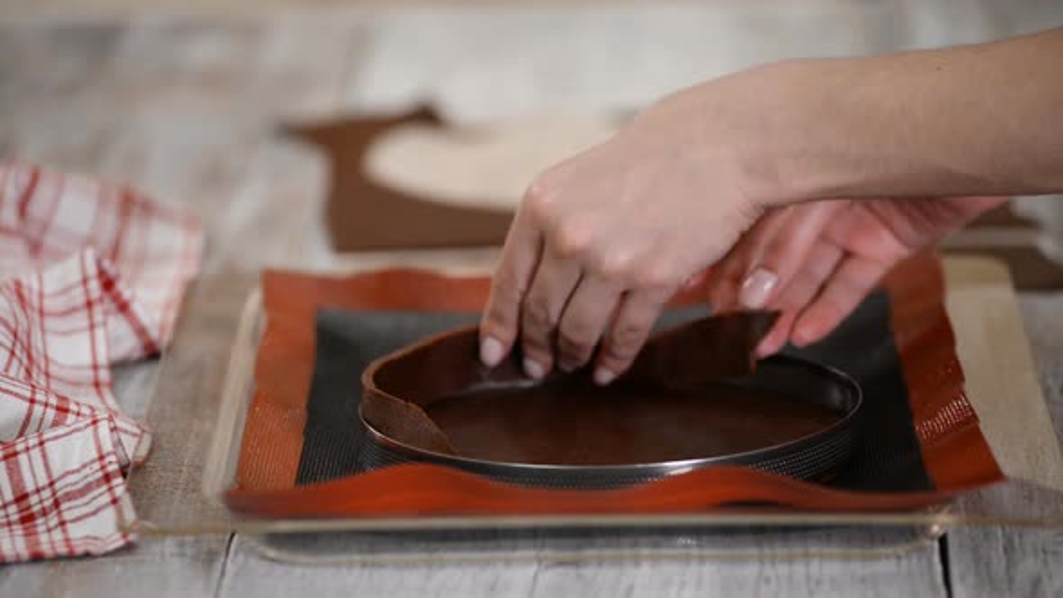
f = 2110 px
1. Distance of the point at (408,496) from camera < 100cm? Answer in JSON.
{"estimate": true}
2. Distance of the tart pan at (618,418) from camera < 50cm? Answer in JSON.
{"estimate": false}
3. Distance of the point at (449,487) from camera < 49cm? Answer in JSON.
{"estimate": false}
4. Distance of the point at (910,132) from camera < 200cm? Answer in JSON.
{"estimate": true}
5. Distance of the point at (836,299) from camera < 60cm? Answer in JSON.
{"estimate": false}
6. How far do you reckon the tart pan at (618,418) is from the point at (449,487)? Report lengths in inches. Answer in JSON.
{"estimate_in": 4.8}
